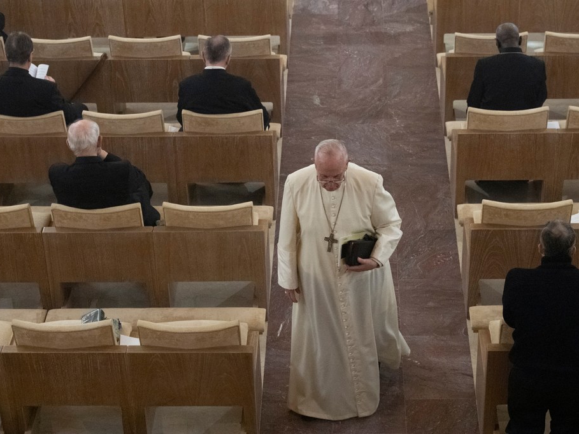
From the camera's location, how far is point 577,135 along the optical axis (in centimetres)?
1132

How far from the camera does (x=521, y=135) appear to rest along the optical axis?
1134 centimetres

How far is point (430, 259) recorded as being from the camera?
443 inches

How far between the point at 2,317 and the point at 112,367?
167 cm

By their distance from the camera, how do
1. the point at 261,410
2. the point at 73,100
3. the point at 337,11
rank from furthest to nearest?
1. the point at 337,11
2. the point at 73,100
3. the point at 261,410

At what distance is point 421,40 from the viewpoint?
16337 millimetres

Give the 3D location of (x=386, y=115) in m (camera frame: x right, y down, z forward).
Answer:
(0.76, -0.80, 14.13)

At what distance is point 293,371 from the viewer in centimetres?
886

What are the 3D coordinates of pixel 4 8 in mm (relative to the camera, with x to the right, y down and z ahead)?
(-2566, -1880, 16172)

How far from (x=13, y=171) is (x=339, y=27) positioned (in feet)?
19.2

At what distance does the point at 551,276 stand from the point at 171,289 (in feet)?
11.2

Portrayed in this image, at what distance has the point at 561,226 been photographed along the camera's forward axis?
7248mm

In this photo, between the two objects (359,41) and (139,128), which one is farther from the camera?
(359,41)

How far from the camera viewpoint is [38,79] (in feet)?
39.6

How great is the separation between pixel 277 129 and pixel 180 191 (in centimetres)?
113

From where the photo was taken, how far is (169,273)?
9965 millimetres

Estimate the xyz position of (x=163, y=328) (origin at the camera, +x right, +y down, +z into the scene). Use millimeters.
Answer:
(-562, 495, 7992)

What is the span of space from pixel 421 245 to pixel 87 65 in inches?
142

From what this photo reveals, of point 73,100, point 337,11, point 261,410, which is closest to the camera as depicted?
point 261,410

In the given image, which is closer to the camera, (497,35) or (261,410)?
(261,410)

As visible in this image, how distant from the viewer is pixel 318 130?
1380cm

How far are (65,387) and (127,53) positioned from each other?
236 inches

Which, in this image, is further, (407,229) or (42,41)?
(42,41)
